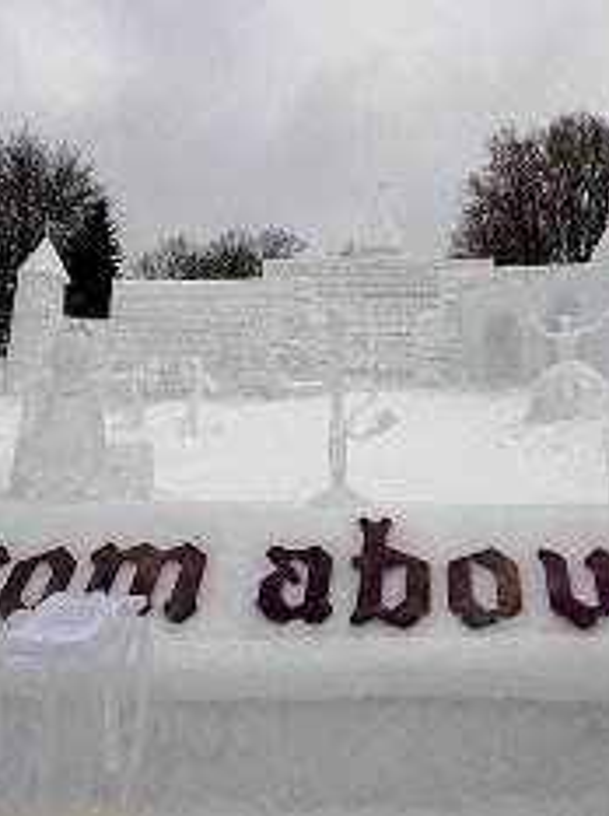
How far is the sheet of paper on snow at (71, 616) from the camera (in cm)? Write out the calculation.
Endpoints: (12, 618), (113, 619)
Physical size ~ 29.7 cm
Size in the image = sqrt((113 - 12)**2 + (619 - 618)**2) = 101 px
Focal length ~ 810 px
Distance = focal length * physical size / size in the image = 810 * 29.7 / 101 = 238.2 cm
